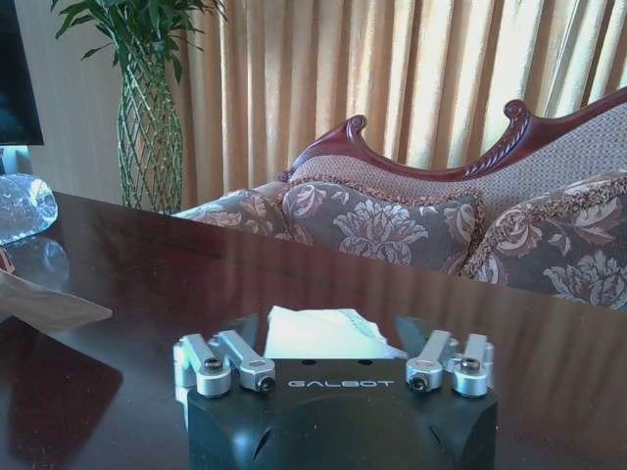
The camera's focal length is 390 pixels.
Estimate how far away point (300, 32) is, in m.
2.069
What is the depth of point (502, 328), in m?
0.264
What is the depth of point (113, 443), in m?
0.170
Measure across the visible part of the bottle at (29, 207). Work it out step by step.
Real span ~ 6.6 cm
Endpoints: (29, 174), (29, 237)
Apparent span = 237 - 174 = 63 px
